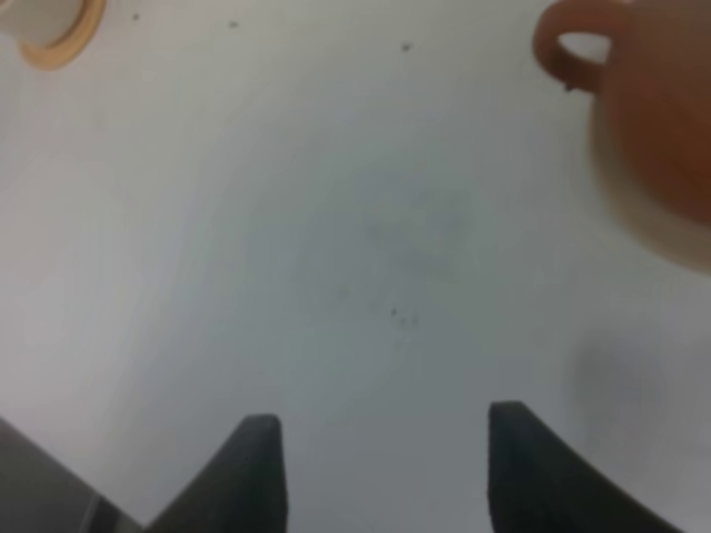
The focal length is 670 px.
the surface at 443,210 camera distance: 0.265m
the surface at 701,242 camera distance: 0.216m
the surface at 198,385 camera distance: 0.300m
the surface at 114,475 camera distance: 0.312m
